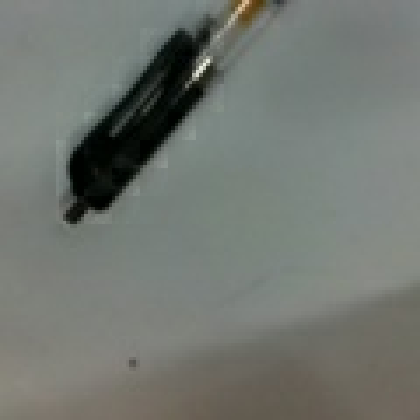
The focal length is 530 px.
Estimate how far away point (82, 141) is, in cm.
14.0
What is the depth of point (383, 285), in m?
0.162
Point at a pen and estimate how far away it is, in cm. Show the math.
Pixel: (134, 134)
Edge pixels: (138, 79), (183, 118)
Span in the image = √((183 - 138)² + (118 - 79)²) = 60 px
Physical span ≈ 1.5 cm
Depth = focal length × physical span / span in the image = 530 × 1.5 / 60 = 13.2 cm
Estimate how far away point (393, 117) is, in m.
0.141
